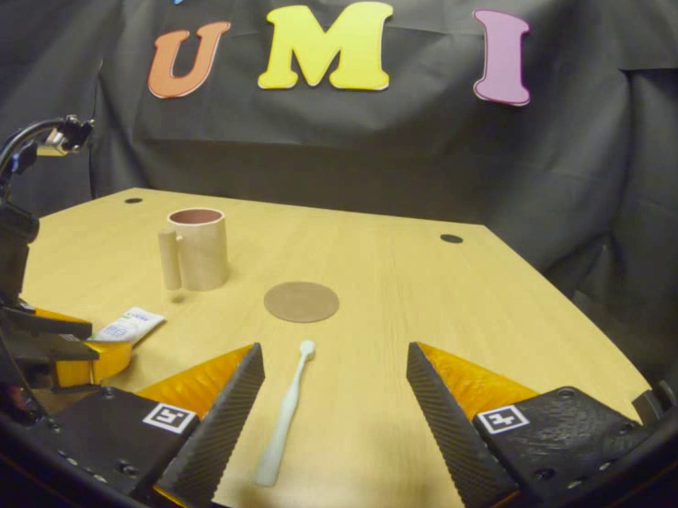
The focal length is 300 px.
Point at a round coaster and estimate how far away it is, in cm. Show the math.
Pixel: (303, 302)
Edges: (264, 302), (338, 302)
Span in pixels = 338 − 264 = 74 px
Physical span ≈ 8.8 cm
Distance from the camera = focal length × physical span / span in pixels = 300 × 8.8 / 74 = 35.7 cm
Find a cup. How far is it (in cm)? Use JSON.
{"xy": [192, 242], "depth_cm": 30.1}
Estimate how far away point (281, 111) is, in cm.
69.5
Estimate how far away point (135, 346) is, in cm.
21.0
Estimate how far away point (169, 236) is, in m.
0.270
